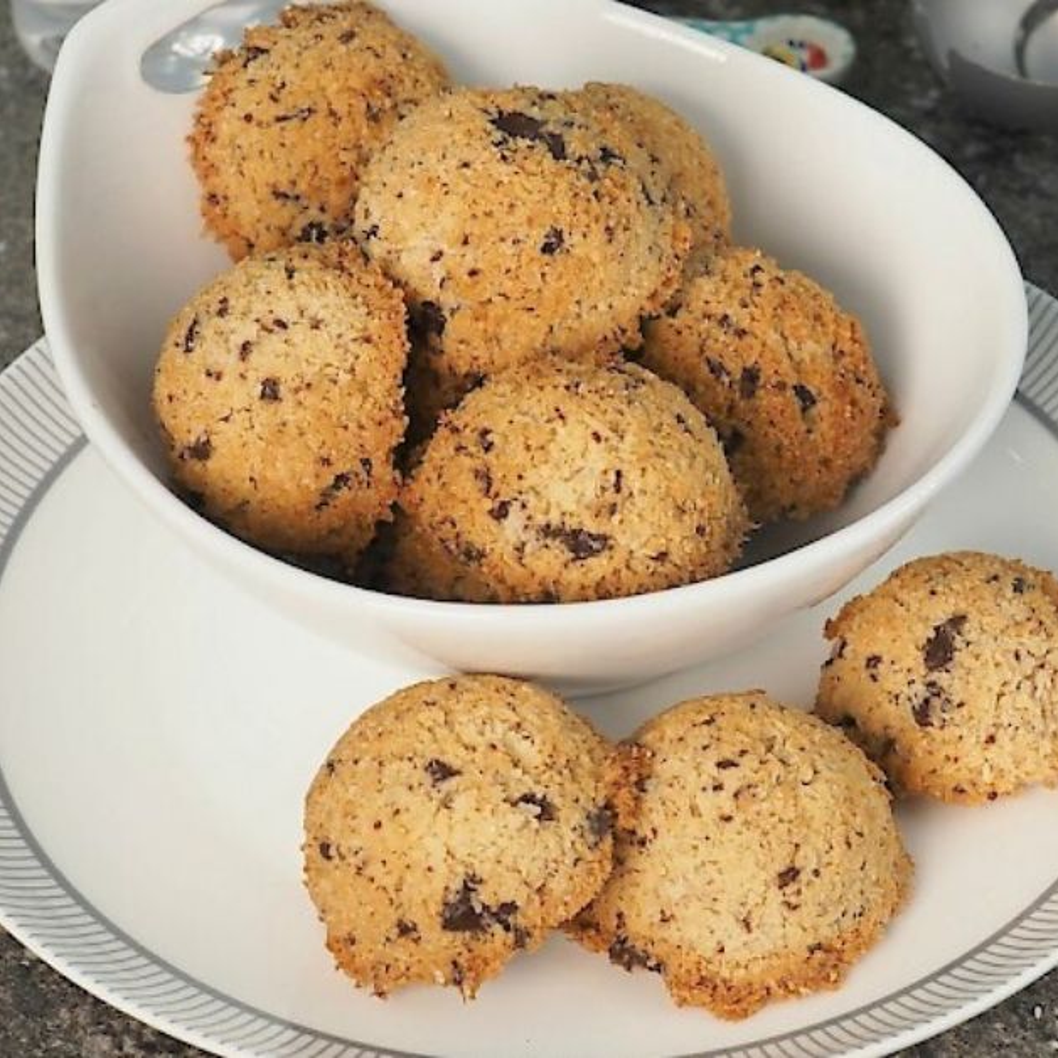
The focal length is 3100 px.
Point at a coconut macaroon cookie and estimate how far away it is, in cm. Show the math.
Position in the image: (566, 492)
Opposite edges: (396, 516), (728, 472)
Size in the image = √((728 − 396)² + (516 − 472)²) = 335 px
Real size ≈ 4.8 cm
Distance = focal length × real size ÷ size in the image = 3100 × 4.8 ÷ 335 = 44.4 cm
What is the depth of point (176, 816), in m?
0.459
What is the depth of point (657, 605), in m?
0.431
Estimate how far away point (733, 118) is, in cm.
51.4
